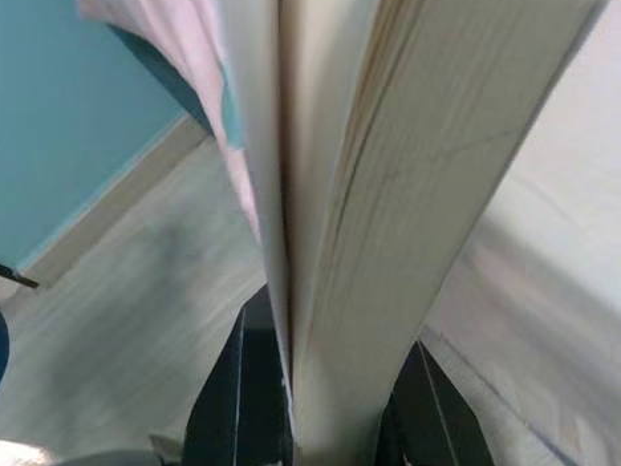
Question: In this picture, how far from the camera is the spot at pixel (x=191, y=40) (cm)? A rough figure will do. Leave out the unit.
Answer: 32

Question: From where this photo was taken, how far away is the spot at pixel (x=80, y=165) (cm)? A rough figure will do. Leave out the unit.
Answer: 83

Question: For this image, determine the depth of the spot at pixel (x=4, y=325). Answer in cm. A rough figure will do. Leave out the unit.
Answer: 96

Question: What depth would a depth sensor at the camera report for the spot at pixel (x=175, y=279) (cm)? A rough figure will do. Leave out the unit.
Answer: 89

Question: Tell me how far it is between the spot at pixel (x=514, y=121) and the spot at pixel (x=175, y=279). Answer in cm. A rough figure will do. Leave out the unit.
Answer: 87

